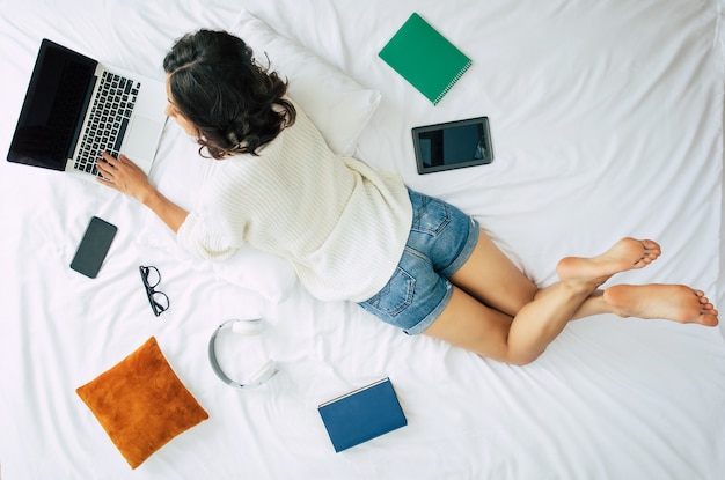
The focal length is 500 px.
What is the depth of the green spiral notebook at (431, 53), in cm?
137.6
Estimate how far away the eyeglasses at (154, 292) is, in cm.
140.9
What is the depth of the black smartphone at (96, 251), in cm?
142.6
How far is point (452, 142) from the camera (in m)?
1.36
